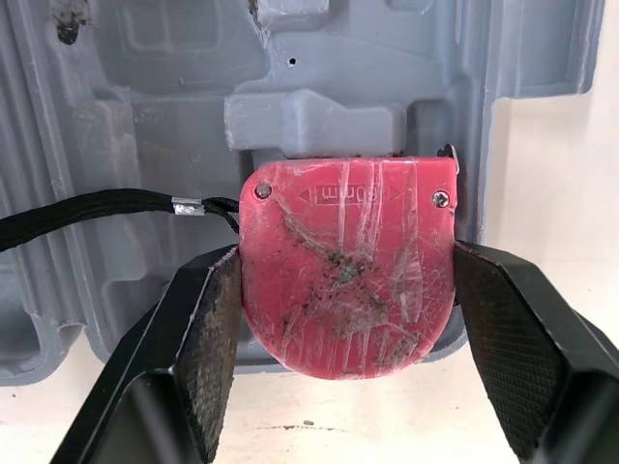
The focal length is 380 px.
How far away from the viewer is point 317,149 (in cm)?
10.0

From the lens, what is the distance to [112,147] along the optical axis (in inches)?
4.07

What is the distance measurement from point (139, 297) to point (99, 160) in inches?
1.68

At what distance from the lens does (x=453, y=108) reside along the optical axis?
0.100 metres

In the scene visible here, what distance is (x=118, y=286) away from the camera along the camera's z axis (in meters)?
0.113

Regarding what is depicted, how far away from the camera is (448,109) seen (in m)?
0.101

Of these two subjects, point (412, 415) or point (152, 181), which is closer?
point (152, 181)

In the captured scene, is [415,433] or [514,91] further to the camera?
[415,433]

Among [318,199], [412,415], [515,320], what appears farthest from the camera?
[412,415]

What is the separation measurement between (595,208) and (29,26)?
0.169m

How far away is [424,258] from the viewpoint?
0.095 metres

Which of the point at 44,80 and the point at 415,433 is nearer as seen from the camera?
the point at 44,80

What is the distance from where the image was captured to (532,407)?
6.3cm

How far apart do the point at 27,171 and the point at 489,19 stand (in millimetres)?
124

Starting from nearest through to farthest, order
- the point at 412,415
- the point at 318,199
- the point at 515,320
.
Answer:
the point at 515,320 → the point at 318,199 → the point at 412,415

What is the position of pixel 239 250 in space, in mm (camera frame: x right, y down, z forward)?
(-18, 5, 97)

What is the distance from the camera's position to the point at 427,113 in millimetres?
102

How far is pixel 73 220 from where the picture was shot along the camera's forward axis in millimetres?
101

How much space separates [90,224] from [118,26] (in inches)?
2.11

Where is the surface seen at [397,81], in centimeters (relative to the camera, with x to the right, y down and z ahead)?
(2.3, -4.0, 10.1)

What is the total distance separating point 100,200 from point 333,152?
2.52 inches

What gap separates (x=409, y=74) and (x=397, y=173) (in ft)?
0.093

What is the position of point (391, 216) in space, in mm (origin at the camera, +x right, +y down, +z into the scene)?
(20, -4, 94)
